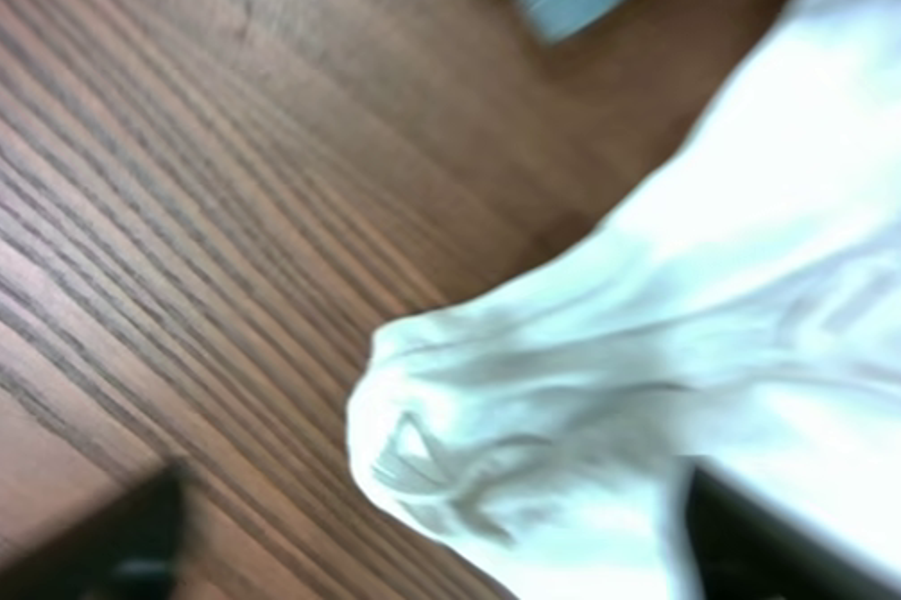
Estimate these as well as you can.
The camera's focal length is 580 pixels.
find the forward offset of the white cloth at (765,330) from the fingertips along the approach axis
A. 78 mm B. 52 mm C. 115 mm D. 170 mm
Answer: A
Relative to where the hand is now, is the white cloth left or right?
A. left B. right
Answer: B
